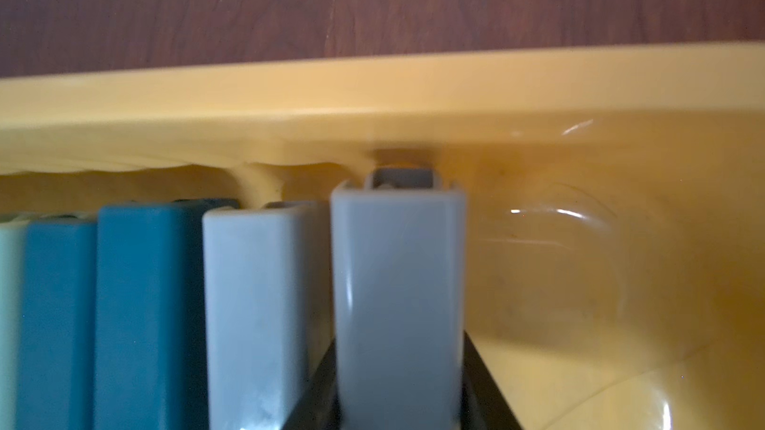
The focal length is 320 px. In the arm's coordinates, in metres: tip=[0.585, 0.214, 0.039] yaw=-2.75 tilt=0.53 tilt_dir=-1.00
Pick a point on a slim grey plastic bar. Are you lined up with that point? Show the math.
Slim grey plastic bar: pixel (265, 248)
Going straight down, the gripper lands at: (414, 325)
Offset right in the image ≈ -0.035 m
Offset up in the image ≈ 0.031 m
Image right, in the arm's axes = (cos(yaw), sin(yaw)) = (cos(-2.75), sin(-2.75)) = (-0.924, -0.382)
Image up, in the arm's axes = (-sin(yaw), cos(yaw)) = (0.382, -0.924)
Move = offset right * image right + offset up * image up = -0.035 * (-0.924, -0.382) + 0.031 * (0.382, -0.924) = (0.044, -0.015) m
New position = tip + move = (0.585, 0.214) + (0.044, -0.015) = (0.629, 0.199) m
Length of the move = sqrt(0.044^2 + (-0.015)^2) = 0.046 m
Lined up (within 0.02 m)? 0.046 >= 0.02, so no
